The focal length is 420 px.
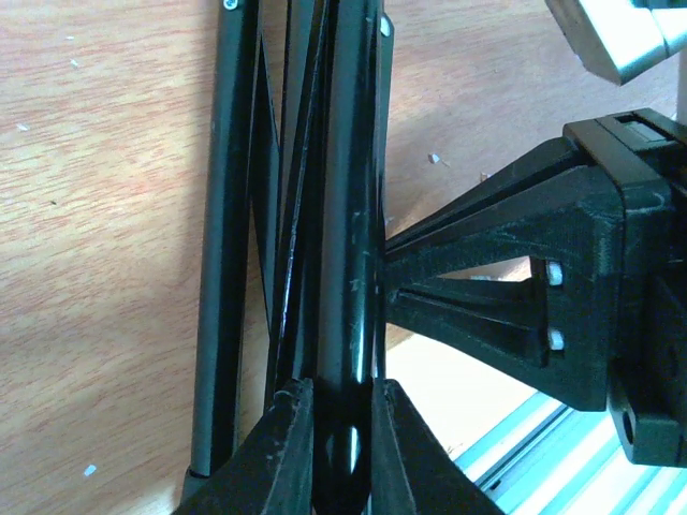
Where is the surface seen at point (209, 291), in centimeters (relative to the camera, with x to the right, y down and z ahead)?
(-3.8, 1.1, 12.1)

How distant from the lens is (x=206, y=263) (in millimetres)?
123

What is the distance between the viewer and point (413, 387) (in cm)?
16.2

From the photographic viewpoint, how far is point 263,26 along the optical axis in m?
0.146

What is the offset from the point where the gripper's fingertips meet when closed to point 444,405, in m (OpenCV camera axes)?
(0.041, 0.027, 0.073)

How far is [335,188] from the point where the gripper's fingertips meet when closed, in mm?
49

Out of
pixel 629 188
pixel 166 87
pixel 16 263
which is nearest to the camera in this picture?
pixel 629 188

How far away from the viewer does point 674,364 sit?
0.089 metres

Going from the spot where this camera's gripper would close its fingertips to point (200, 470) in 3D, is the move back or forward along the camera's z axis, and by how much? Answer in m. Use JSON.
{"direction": "forward", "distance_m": 0.021}

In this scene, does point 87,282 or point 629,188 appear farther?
point 87,282

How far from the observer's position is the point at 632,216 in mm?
86

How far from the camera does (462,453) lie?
171 millimetres

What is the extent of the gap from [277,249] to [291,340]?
0.025m

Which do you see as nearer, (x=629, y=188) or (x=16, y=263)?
(x=629, y=188)

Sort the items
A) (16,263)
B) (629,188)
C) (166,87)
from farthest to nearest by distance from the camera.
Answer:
(166,87)
(16,263)
(629,188)

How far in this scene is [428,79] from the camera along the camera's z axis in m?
0.178

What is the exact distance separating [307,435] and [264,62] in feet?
0.392

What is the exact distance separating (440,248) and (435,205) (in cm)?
6.3

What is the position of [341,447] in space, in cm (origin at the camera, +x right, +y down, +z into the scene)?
(0.0, 4.0, 8.7)

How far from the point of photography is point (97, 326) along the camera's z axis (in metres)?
0.117

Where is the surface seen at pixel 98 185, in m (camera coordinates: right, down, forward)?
(-0.070, -0.020, 0.120)

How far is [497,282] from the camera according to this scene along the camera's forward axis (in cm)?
14.6

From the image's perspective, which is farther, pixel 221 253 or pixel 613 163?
pixel 221 253

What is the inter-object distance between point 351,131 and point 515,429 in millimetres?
155

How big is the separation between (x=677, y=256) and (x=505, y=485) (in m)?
0.133

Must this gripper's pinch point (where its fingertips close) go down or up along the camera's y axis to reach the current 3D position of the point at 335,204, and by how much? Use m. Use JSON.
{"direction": "up", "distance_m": 0.045}

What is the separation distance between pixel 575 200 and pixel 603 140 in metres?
0.037
